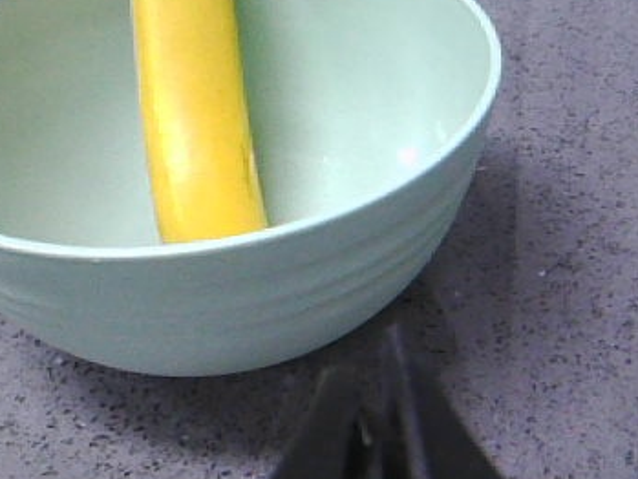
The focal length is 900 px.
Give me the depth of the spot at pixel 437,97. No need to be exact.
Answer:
0.34 m.
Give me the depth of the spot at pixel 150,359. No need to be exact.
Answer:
0.27 m.
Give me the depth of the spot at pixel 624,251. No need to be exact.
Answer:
0.35 m.
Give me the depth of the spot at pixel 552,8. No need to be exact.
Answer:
0.52 m.
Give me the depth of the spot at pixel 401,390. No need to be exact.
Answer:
0.10 m.
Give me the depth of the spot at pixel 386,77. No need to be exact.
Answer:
0.36 m.
